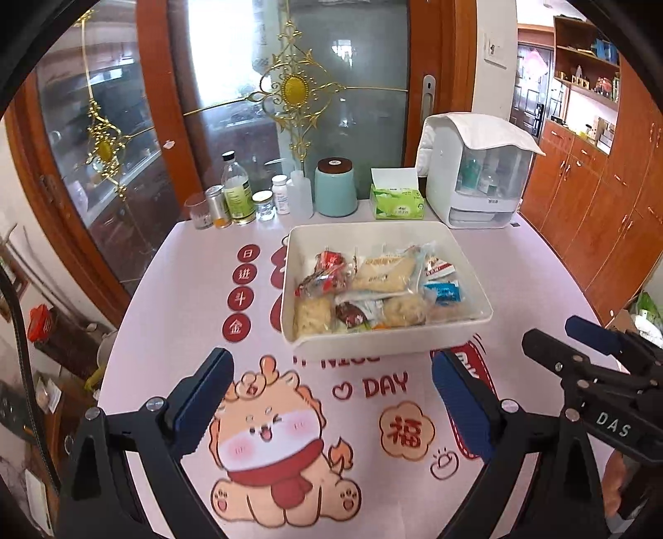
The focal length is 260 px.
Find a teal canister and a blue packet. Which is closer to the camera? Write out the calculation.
Teal canister: pixel (336, 189), depth ≈ 58.8 cm
Blue packet: pixel (444, 292), depth ≈ 40.9 cm
Compare the depths: 40.9 < 58.8
Closer to the camera: blue packet
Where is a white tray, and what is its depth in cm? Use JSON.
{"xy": [390, 344], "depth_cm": 34.5}
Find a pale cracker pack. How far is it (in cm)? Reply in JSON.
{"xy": [385, 274], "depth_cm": 42.2}
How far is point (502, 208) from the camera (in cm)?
53.2
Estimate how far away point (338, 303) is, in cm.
43.3
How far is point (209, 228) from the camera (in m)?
0.653
